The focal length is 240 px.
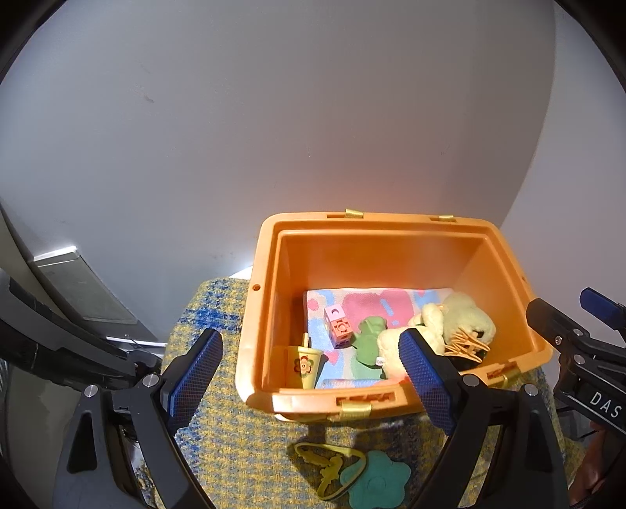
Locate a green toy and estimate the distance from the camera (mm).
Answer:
(367, 333), 260 mm

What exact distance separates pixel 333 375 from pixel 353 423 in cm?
6.6

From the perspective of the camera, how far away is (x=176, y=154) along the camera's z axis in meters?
0.268

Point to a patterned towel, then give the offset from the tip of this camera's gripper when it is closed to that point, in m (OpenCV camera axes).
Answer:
[372, 305], offset (0.084, 0.025, 0.179)

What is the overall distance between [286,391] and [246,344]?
4.5 centimetres

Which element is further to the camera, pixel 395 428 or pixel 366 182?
pixel 366 182

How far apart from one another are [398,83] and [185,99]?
253 millimetres

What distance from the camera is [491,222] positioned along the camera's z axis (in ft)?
1.150

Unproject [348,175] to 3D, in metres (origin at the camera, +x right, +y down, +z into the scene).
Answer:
(0.052, -0.112, 0.301)

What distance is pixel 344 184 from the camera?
0.309m

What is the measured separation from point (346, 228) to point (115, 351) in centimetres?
74.0

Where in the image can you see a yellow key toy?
(328, 466)

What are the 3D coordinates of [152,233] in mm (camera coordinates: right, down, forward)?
(-273, -48, 353)

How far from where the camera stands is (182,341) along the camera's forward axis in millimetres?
298

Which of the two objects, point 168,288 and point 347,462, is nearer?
point 347,462

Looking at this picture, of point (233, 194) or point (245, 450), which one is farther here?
point (233, 194)

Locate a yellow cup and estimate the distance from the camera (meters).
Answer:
[303,366], 0.237 meters

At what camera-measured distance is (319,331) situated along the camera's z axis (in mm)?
291

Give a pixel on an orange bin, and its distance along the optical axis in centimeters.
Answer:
(391, 223), 24.7 centimeters

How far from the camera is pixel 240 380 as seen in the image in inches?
5.65

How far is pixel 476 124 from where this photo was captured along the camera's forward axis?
227 millimetres

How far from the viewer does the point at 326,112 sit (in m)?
0.240

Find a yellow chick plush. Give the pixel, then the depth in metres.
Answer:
(465, 317), 0.194 metres
